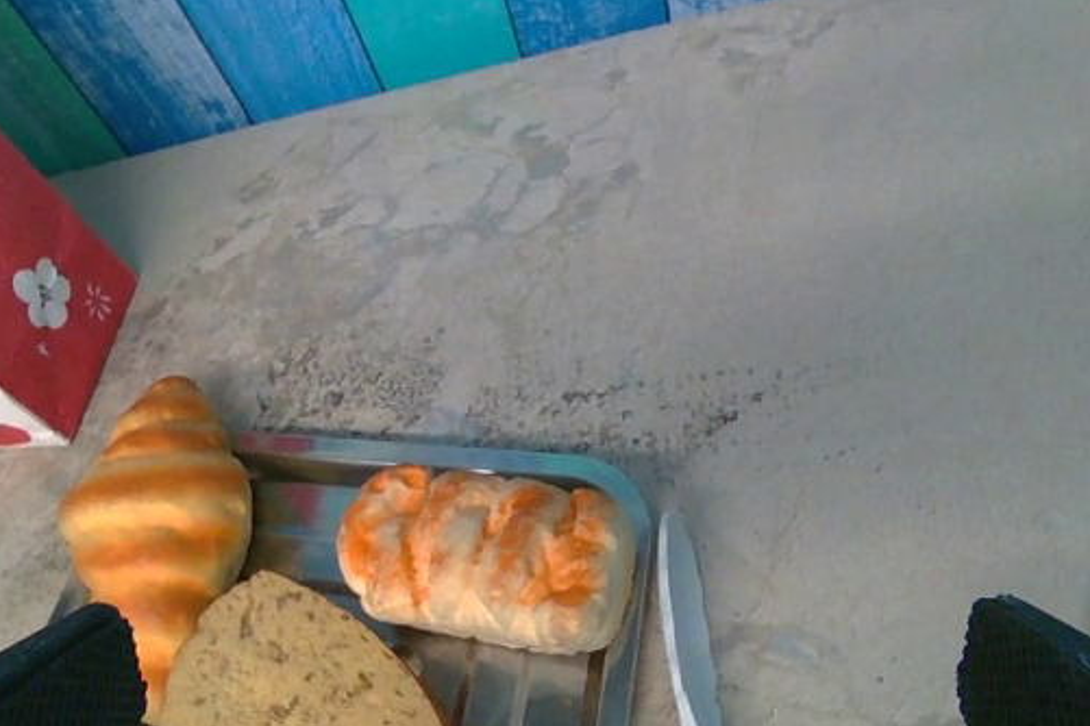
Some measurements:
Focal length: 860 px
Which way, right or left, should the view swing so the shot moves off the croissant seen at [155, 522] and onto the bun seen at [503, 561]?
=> right
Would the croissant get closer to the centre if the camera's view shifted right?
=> no
